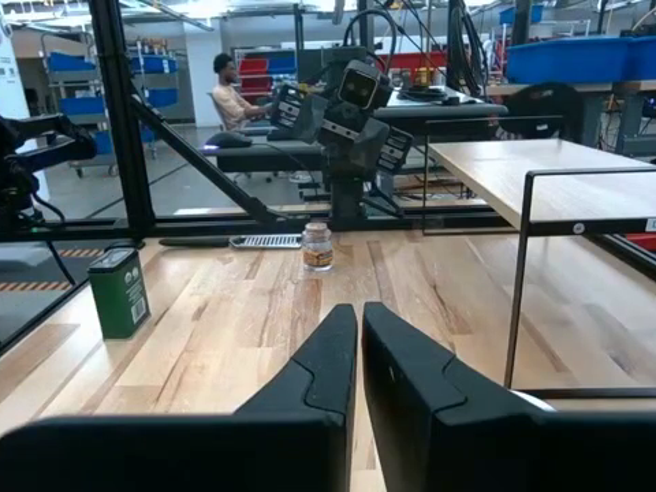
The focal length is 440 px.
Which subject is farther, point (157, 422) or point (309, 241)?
point (309, 241)

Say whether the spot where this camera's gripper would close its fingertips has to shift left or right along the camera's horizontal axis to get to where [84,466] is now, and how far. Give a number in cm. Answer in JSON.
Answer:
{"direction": "left", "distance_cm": 2.8}

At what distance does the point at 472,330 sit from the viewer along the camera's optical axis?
0.454 m

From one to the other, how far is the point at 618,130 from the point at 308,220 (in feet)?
8.788

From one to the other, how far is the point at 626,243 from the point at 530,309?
0.237 meters

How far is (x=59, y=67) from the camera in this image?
4.837 m

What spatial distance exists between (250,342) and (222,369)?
0.158 ft

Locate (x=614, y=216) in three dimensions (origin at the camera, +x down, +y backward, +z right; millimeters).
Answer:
(-20, -305, 195)

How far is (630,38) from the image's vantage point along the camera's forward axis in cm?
233.2

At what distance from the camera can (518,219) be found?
1.057 feet

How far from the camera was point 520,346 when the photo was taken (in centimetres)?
42.2

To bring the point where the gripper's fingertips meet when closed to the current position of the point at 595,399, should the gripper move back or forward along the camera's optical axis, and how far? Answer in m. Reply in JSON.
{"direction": "forward", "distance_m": 0.241}

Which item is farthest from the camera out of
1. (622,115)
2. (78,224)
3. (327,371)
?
(622,115)

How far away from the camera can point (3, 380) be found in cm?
39.6

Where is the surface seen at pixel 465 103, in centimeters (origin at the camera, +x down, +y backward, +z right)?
(-38.8, -121.5, 37.2)

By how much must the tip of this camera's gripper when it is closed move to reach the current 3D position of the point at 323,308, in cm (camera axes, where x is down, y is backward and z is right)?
(5.2, -40.0, -1.4)

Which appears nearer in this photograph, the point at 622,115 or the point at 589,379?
the point at 589,379

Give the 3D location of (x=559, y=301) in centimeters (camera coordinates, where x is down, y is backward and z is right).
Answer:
(6.2, -50.3, 26.0)

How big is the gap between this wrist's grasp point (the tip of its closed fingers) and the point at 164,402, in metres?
0.313

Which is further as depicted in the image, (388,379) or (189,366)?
(189,366)

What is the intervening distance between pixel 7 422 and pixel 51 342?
0.125 m

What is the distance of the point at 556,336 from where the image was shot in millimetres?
435

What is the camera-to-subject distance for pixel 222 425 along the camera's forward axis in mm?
35

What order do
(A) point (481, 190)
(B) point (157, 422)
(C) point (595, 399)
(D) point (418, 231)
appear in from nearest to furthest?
(B) point (157, 422), (C) point (595, 399), (A) point (481, 190), (D) point (418, 231)

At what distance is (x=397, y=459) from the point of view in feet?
0.249

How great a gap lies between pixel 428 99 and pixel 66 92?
5.164 meters

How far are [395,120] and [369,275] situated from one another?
2.075 feet
